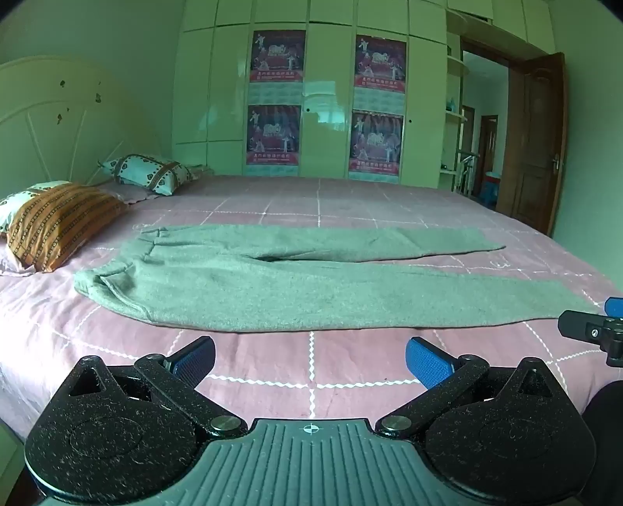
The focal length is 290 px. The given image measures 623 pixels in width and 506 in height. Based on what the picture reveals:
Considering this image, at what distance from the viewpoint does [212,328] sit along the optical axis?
0.309 m

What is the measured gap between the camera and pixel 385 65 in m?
1.655

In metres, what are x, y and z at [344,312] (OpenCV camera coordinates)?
(0.038, 0.052, 0.348)

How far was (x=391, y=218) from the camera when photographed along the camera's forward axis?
0.793 m

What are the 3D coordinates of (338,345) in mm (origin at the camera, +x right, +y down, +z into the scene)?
(26, 80, 296)

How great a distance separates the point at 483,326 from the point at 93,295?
0.529m

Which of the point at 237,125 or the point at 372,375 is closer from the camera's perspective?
the point at 372,375

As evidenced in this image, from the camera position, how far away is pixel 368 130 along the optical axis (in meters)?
1.873

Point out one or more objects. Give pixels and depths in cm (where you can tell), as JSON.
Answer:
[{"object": "orange striped pillow", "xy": [58, 225]}, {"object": "pink checked bedspread", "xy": [312, 374], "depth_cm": 25.9}, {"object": "grey pants", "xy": [249, 280], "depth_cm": 42.4}]

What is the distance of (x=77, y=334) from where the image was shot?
263 millimetres

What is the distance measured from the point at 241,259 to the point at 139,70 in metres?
1.640

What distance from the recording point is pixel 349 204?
920 mm

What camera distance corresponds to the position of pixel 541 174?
186.0 centimetres

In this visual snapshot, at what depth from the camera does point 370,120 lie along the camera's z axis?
184.4 cm

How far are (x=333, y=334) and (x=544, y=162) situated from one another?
8.801 ft

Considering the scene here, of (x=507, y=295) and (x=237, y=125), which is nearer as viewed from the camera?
(x=507, y=295)

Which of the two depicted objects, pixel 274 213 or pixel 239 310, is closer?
pixel 239 310

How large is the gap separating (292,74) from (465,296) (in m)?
1.953
